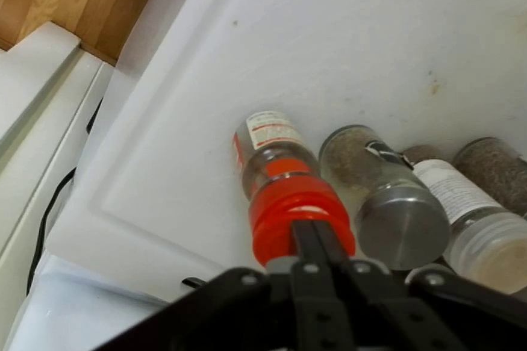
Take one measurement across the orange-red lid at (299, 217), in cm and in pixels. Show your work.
Actual size ≈ 3.8 cm
Endpoints: (251, 224), (346, 212)
Size in pixels = sqrt((346 - 251)^2 + (224 - 212)^2) = 96 px
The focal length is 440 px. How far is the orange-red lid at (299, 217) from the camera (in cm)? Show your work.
Depth = focal length * actual size / size in pixels = 440 * 3.8 / 96 = 17.4 cm
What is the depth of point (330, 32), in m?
0.256
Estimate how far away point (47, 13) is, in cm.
109.6
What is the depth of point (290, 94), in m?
0.274
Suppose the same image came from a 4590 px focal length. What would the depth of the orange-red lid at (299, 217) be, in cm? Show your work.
Depth = focal length * actual size / size in pixels = 4590 * 3.8 / 96 = 181.7 cm
